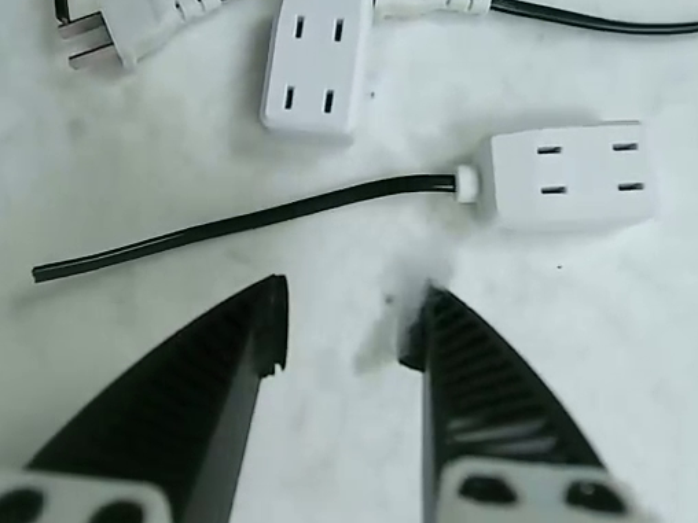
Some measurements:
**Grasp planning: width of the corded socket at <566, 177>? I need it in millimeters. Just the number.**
29

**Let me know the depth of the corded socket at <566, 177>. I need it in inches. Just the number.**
6.9

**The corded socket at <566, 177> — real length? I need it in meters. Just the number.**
0.053

